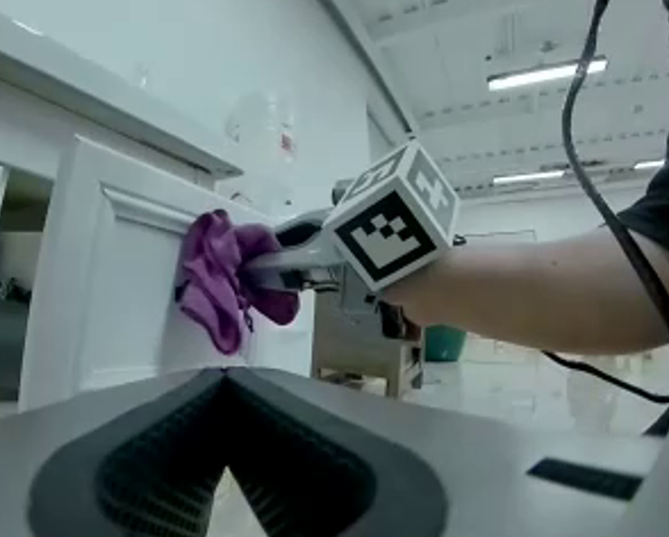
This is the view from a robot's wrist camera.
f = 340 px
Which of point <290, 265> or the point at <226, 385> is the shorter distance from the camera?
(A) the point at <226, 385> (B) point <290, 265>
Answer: (A)
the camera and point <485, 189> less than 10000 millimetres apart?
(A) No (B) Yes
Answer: (B)
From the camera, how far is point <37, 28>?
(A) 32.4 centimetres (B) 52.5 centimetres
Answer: (B)
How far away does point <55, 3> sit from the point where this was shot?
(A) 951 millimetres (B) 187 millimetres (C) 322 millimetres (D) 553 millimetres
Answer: (D)
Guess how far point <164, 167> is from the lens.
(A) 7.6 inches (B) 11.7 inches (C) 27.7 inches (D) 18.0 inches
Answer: (D)
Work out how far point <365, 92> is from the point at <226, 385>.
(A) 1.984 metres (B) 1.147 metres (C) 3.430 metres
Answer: (C)
